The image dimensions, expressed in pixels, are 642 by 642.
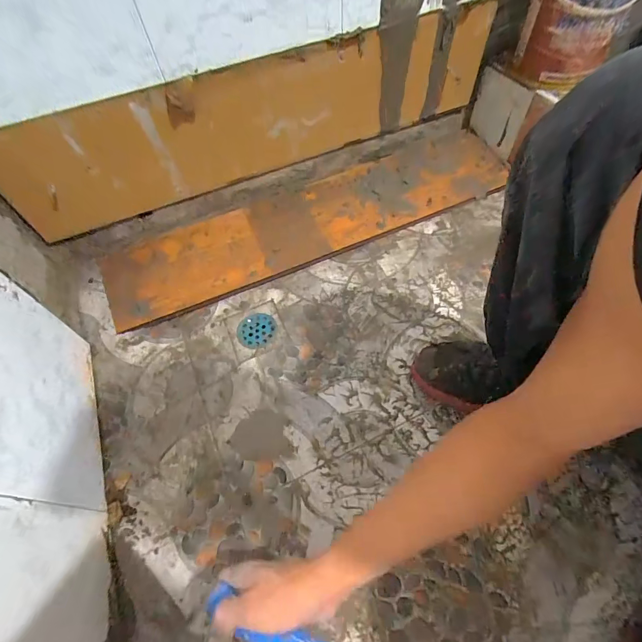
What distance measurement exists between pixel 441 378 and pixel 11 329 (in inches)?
23.63

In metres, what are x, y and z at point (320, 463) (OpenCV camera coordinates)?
(0.000, 0.215, 0.549)

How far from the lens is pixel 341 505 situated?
51.9 cm

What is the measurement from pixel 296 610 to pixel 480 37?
0.97 meters

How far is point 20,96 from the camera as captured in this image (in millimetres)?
483

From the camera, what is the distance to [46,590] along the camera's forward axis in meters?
0.36

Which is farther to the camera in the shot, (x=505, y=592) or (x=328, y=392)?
(x=328, y=392)

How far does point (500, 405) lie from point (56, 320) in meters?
0.64

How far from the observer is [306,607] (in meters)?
0.34

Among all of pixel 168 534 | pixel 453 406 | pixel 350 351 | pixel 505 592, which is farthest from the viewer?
pixel 350 351

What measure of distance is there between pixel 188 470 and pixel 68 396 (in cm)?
20.4

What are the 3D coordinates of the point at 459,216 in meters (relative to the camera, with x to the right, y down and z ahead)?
(0.299, -0.226, 0.785)

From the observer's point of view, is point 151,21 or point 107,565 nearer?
point 107,565

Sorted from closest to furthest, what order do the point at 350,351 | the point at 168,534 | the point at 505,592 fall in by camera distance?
the point at 505,592
the point at 168,534
the point at 350,351

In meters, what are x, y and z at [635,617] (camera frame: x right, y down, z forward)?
(0.372, 0.351, 0.431)

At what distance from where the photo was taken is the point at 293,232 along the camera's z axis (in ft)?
2.47

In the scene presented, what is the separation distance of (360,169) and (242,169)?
0.27 meters

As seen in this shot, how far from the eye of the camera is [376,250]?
752mm

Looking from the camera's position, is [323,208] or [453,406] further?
[323,208]

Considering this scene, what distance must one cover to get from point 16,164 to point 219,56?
364 millimetres

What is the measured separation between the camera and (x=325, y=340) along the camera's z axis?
665 mm

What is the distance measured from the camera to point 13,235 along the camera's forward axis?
23.70 inches

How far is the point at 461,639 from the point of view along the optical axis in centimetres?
43.3
